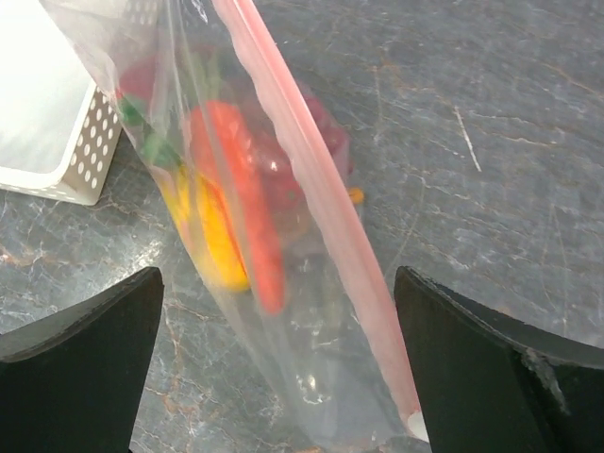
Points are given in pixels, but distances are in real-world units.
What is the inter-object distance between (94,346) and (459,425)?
8.8 centimetres

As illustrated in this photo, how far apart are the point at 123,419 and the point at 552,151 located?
43.6cm

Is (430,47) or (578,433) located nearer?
(578,433)

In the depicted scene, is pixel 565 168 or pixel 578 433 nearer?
pixel 578 433

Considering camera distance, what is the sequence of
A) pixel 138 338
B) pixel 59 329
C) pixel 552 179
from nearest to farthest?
pixel 59 329 → pixel 138 338 → pixel 552 179

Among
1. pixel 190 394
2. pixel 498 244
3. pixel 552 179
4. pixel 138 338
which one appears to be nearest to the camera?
pixel 138 338

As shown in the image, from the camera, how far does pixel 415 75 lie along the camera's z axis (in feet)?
1.345

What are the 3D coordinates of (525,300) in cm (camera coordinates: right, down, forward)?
(19.4, 6.5, 36.3)

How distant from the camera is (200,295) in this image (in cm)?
32.8

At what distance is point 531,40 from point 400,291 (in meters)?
0.422

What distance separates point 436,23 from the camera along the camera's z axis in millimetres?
430

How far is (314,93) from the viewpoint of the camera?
390 millimetres

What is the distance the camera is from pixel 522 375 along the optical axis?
0.072 metres

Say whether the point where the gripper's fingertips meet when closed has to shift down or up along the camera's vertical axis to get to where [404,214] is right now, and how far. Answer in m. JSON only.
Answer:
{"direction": "up", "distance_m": 0.028}

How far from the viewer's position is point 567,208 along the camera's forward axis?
0.392 m

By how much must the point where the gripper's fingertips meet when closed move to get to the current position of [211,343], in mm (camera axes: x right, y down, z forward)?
(-63, 76, 171)

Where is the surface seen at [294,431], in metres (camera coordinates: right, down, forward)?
(-0.006, 0.158, 0.312)

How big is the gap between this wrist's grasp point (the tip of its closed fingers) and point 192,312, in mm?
200

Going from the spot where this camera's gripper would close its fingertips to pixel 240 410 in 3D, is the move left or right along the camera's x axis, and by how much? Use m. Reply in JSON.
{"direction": "left", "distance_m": 0.039}

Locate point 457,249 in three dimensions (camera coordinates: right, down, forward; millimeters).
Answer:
(137, 21, 367)

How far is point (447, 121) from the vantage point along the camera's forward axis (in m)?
0.401

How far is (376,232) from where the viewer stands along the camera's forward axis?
1.186ft

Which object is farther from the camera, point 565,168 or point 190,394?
point 565,168

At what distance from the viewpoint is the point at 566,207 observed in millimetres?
393

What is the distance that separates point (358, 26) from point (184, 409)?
388mm

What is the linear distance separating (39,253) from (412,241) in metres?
0.315

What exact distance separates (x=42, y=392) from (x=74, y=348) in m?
0.012
